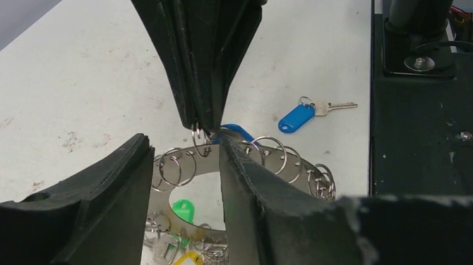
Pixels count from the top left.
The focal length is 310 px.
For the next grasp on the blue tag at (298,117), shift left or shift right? Right, I think.
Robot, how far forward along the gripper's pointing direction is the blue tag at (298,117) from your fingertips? Looks like 12.8 centimetres.
